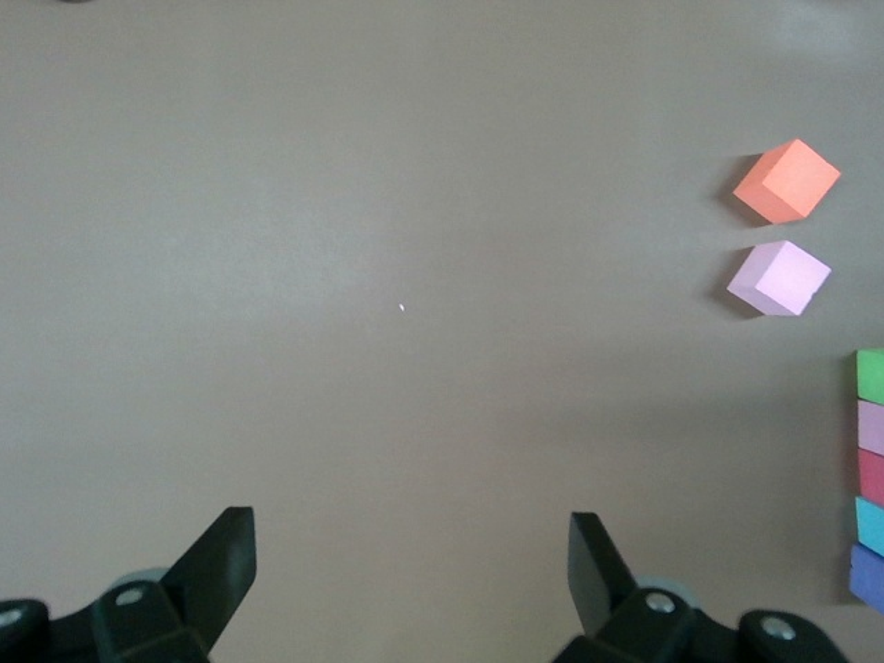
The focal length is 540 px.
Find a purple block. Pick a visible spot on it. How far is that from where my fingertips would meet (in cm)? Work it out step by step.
Where the fingertips would meet: pixel (412, 539), depth ≈ 16.4 cm
Purple block: pixel (781, 276), depth ≈ 57.4 cm
Forward = object depth - fingertip depth = 57.4 - 16.4 = 41.0 cm
Right of the fingertips ≈ 37.2 cm
Down from the fingertips ≈ -12.8 cm
Distance = sqrt(forward^2 + right^2 + down^2) = sqrt(41.0^2 + 37.2^2 + (-12.8)^2) = 56.8 cm
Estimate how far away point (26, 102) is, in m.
0.633
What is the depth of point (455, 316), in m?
0.649
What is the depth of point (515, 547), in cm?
66.8
